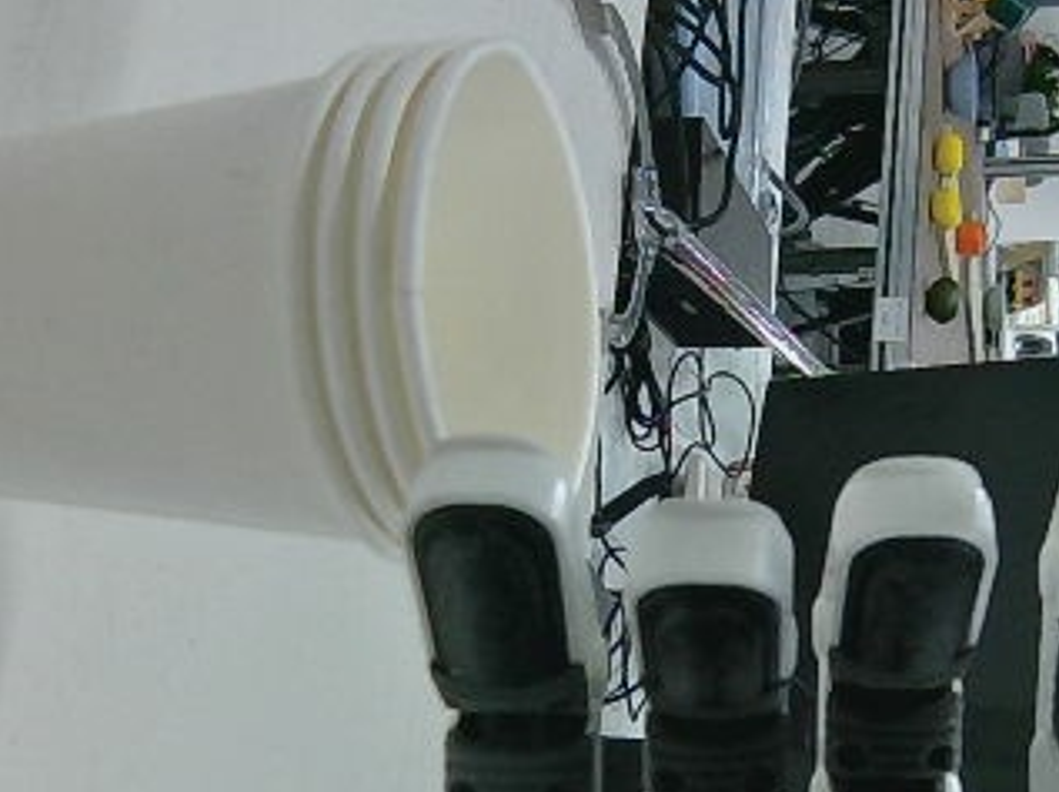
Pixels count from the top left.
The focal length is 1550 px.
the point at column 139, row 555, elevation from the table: 0 millimetres.
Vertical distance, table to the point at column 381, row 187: 119 millimetres.
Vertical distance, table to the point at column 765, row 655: 178 millimetres.
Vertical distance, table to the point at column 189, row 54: 0 millimetres.
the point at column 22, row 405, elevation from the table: 56 millimetres.
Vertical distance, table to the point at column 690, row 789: 168 millimetres.
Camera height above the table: 214 millimetres.
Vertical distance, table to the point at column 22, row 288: 59 millimetres.
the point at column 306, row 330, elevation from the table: 109 millimetres.
